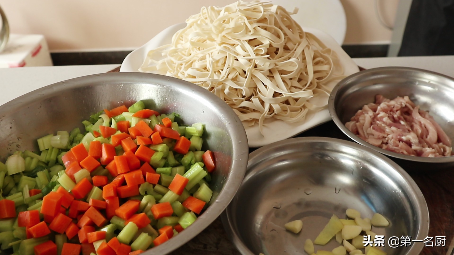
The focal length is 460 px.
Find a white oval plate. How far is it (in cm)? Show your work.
Location: (272, 125)
Opposite edges: (127, 56), (327, 108)
Apparent size = sqrt((327 - 127)**2 + (108 - 56)**2) = 207 px
Physical size ~ 27.0 cm
Depth = focal length * physical size / apparent size = 460 * 27.0 / 207 = 60.0 cm
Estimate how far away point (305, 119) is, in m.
0.597
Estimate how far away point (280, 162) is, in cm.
53.8
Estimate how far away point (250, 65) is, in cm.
61.4
